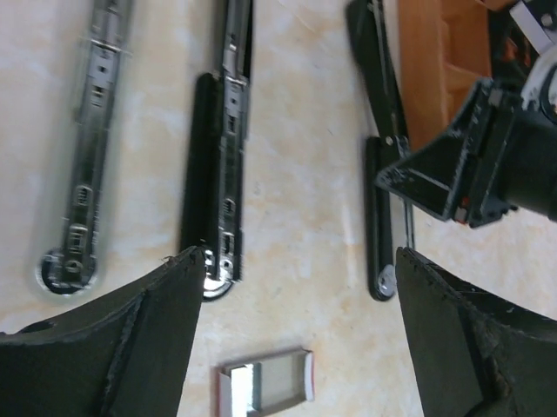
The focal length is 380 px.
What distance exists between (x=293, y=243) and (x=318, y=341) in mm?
86

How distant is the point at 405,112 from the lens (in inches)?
14.90

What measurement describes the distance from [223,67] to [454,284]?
0.206 meters

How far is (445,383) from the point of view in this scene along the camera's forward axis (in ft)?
0.320

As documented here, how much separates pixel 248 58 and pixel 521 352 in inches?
9.59

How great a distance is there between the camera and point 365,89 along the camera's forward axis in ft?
1.168

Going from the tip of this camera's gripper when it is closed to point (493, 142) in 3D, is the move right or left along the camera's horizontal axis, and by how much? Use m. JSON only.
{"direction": "right", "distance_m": 0.127}

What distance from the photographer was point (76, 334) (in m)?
0.068

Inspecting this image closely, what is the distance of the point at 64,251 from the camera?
0.204 metres

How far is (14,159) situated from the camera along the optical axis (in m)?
0.211

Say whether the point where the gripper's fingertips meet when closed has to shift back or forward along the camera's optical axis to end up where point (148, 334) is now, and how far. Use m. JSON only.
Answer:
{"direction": "back", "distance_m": 0.055}

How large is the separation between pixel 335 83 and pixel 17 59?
0.762 feet

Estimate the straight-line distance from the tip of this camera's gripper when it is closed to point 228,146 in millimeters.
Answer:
122

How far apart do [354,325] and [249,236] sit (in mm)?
133

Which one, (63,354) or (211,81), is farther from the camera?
(211,81)

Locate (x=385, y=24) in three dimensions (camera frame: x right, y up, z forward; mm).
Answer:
(97, 168, 336)

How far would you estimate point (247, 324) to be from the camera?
0.913 feet

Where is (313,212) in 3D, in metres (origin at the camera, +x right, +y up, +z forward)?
(0.030, -0.003, 0.315)

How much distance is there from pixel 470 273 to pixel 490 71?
229 millimetres

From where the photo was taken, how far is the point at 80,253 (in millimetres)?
209

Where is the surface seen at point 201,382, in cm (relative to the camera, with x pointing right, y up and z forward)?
(-5.2, -11.9, 25.8)

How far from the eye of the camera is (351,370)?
32.8 cm

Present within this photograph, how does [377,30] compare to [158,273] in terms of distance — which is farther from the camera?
[377,30]

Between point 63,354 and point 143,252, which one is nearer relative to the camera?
point 63,354

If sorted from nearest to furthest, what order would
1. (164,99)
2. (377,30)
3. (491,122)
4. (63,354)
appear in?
1. (63,354)
2. (491,122)
3. (164,99)
4. (377,30)

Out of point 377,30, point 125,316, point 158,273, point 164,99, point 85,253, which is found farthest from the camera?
point 377,30

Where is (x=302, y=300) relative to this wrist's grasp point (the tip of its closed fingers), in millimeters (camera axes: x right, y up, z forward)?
(11, -55, 156)
